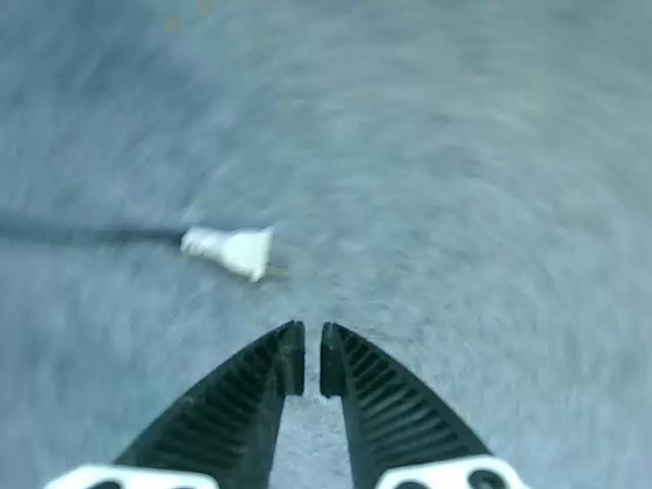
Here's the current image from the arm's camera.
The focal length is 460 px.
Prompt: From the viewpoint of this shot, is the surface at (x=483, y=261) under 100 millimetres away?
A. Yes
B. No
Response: B

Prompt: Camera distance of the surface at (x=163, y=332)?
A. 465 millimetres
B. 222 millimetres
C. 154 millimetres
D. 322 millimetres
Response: B

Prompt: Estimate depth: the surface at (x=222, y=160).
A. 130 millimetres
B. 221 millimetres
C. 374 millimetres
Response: B

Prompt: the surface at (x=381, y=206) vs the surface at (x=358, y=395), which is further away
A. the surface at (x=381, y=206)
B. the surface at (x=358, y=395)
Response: A

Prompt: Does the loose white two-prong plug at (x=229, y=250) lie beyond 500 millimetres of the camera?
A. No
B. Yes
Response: A

